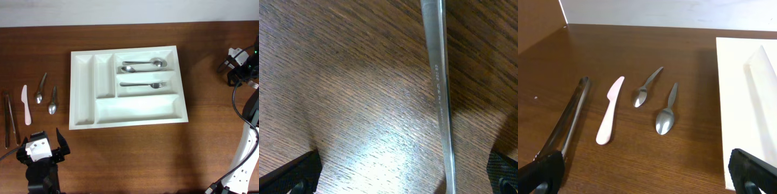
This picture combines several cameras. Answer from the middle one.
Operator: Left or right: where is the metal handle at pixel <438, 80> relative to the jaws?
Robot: Right
